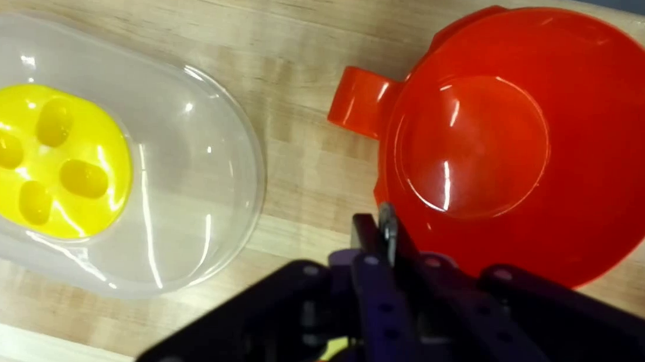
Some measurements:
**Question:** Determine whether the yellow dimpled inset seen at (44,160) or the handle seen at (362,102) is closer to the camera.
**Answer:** The handle, I think.

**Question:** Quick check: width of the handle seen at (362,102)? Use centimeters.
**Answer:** Something like 2.8 centimeters.

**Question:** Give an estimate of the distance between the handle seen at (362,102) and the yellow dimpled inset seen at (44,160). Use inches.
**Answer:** Roughly 7.3 inches.

